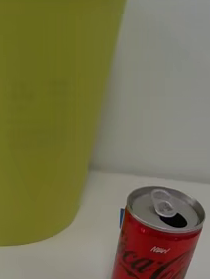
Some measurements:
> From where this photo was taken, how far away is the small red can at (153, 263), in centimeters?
24.7 centimeters
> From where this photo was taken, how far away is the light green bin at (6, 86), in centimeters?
28.0 centimeters
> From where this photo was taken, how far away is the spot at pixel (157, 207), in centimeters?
25.8 centimeters
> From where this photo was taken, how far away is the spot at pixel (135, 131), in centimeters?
50.0 centimeters
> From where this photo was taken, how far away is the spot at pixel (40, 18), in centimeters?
26.2 centimeters
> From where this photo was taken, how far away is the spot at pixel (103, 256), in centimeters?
35.9 centimeters
